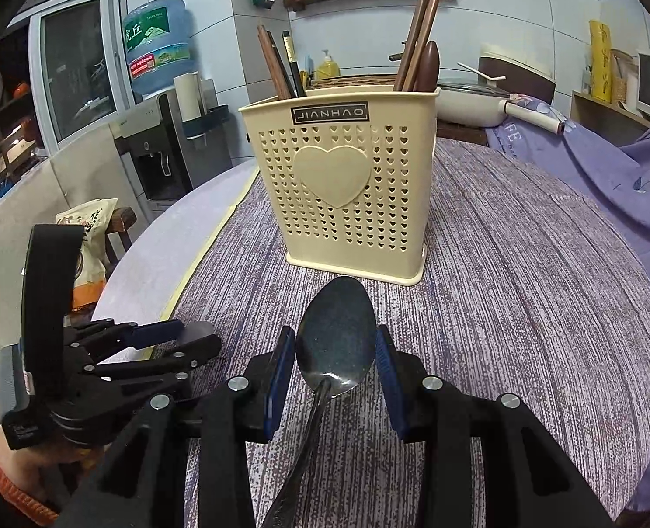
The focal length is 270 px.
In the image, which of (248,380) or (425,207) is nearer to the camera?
(248,380)

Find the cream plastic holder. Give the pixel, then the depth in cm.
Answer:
[338, 191], 18.8 cm

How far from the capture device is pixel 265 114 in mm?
166

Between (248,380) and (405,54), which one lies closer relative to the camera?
(248,380)

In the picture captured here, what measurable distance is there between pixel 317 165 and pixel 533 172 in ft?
1.475

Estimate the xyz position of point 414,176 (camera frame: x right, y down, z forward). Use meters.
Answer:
(0.057, -0.055, 0.158)

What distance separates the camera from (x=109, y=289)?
11.23 inches

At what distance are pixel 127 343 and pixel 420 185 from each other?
0.243 m

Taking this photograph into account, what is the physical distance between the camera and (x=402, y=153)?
0.150m

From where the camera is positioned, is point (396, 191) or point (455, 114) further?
point (455, 114)

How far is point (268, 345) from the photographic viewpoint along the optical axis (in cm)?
19.8

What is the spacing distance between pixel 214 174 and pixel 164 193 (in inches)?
8.97

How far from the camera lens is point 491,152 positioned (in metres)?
0.449

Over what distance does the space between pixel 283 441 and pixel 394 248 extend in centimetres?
16.1

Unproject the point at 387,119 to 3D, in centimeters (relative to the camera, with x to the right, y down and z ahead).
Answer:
(3.6, -8.4, 13.8)

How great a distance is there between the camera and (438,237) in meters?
0.265

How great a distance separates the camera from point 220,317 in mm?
226

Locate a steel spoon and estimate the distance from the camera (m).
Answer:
(336, 331), 0.127 m

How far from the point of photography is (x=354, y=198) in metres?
0.188
